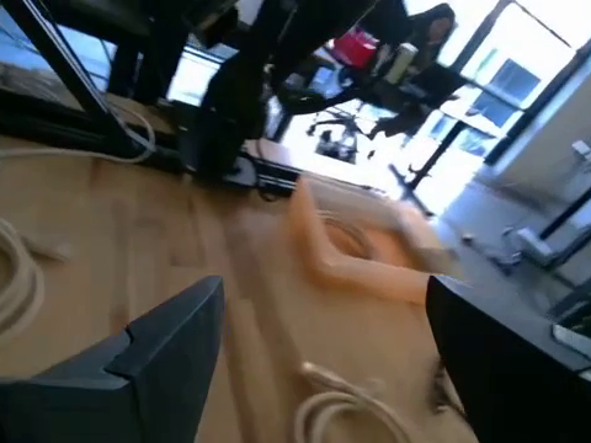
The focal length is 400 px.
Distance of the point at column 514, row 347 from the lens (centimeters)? 7.1 cm
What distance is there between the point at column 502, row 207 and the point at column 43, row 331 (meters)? 4.746 m
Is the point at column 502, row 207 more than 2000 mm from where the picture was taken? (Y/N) Y
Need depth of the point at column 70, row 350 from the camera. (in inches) 12.7 in
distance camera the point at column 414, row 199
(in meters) 3.376 m
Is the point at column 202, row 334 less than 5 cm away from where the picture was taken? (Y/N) N
